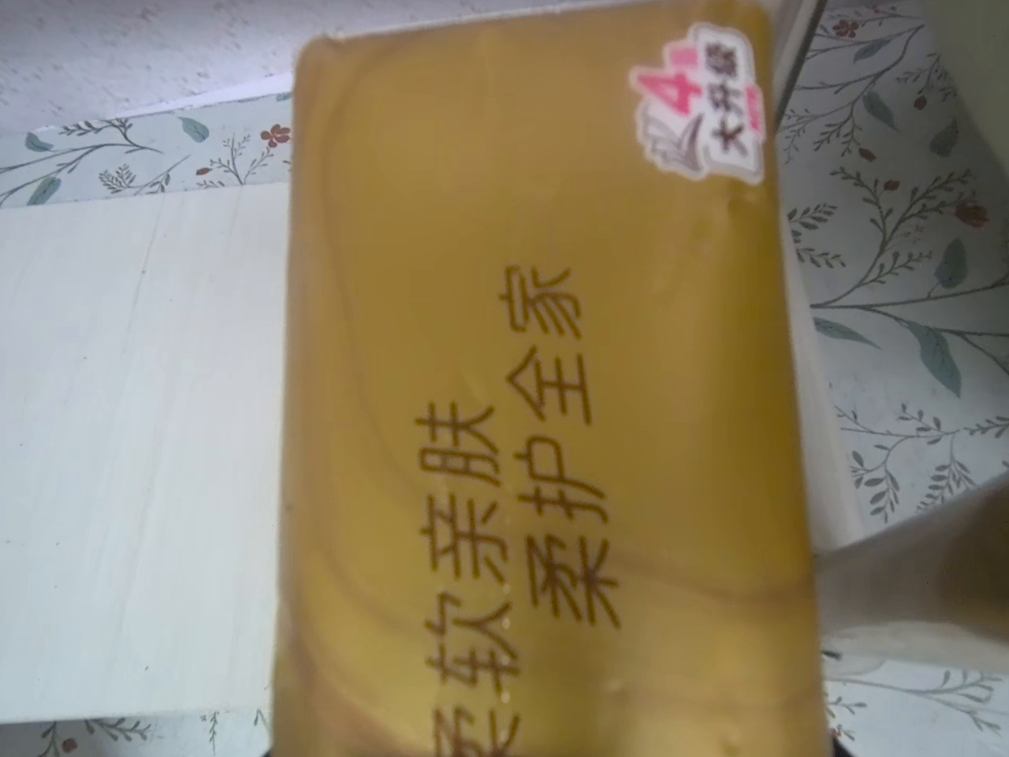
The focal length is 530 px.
- What's the z-distance of the sticker at <699, 113> from the camera? Roughly is fine. Answer in a sentence.
- That's 3 in.
